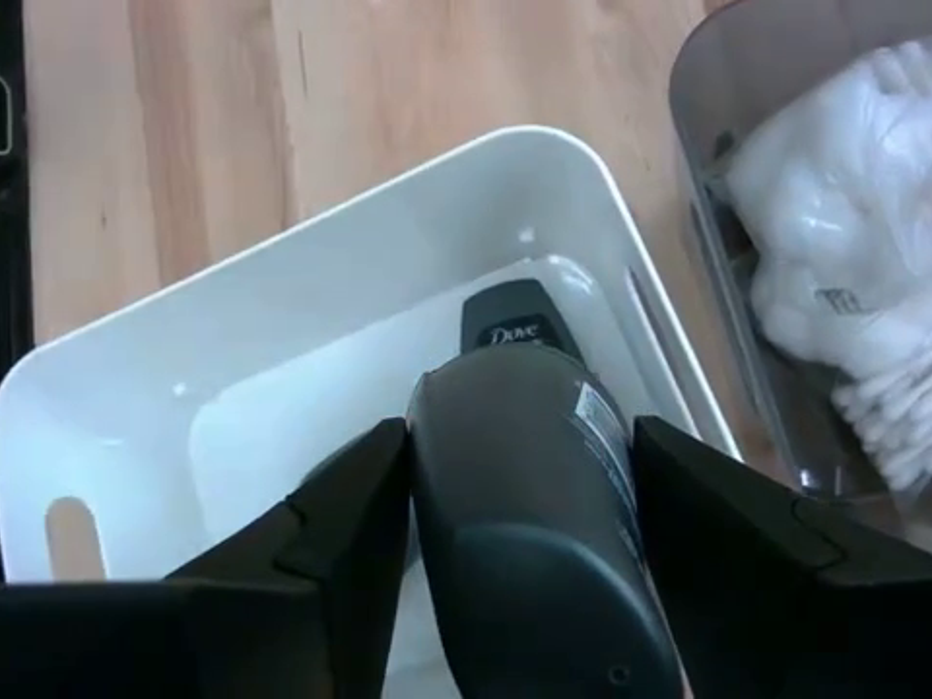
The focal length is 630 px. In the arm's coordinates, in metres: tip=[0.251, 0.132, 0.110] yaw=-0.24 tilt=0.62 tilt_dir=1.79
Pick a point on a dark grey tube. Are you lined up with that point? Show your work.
Dark grey tube: pixel (523, 494)
Where the gripper would land, going straight down: (533, 453)
Gap right in the image ≈ 0.006 m
Gap up in the image ≈ -0.006 m
Image right, in the arm's axes = (cos(yaw), sin(yaw)) = (cos(-0.24), sin(-0.24)) = (0.971, -0.238)
Image up, in the arm's axes = (-sin(yaw), cos(yaw)) = (0.238, 0.971)
Move = gap right * image right + gap up * image up = 0.006 * (0.971, -0.238) + (-0.006) * (0.238, 0.971) = (0.004, -0.007) m
Target = tip + move = (0.251, 0.132) + (0.004, -0.007) = (0.255, 0.125) m
Distance to move = sqrt(0.004^2 + (-0.007)^2) = 0.008 m
Lined up (within 0.02 m)? 0.008 < 0.02, so yes
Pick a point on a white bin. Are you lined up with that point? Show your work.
White bin: pixel (243, 292)
Where the gripper would land, going straight down: (533, 453)
Gap right in the image ≈ -0.100 m
Gap up in the image ≈ 0.050 m
Image right, in the arm's axes = (cos(yaw), sin(yaw)) = (cos(-0.24), sin(-0.24)) = (0.971, -0.238)
Image up, in the arm's axes = (-sin(yaw), cos(yaw)) = (0.238, 0.971)
Move = gap right * image right + gap up * image up = -0.100 * (0.971, -0.238) + 0.050 * (0.238, 0.971) = (-0.085, 0.072) m
Target = tip + move = (0.251, 0.132) + (-0.085, 0.072) = (0.166, 0.204) m
Distance to move = sqrt((-0.085)^2 + 0.072^2) = 0.111 m
Lined up (within 0.02 m)? 0.111 >= 0.02, so no
